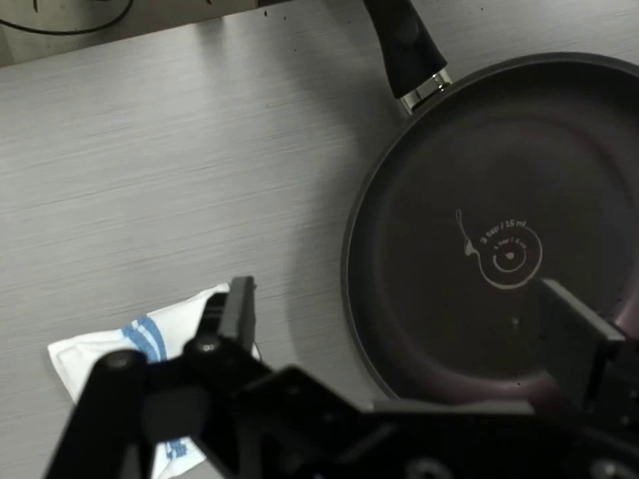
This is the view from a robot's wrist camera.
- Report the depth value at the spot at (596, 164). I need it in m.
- 0.410m
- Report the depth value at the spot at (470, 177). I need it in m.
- 0.412m
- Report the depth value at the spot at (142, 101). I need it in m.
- 0.390m
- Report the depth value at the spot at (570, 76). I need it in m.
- 0.362m
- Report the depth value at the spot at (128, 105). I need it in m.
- 0.389m
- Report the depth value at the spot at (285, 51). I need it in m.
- 0.392m
